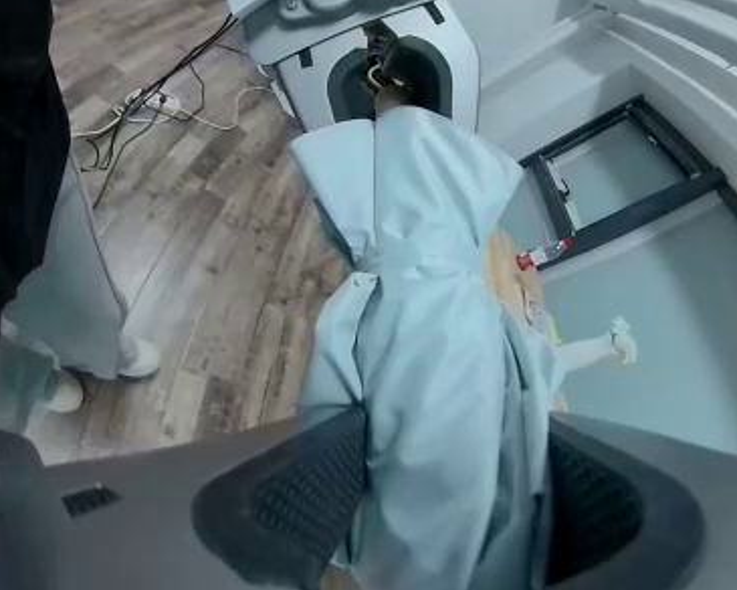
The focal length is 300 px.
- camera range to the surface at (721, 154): 26.5 inches
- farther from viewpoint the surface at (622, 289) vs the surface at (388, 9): the surface at (622, 289)
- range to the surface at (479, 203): 4.9 inches
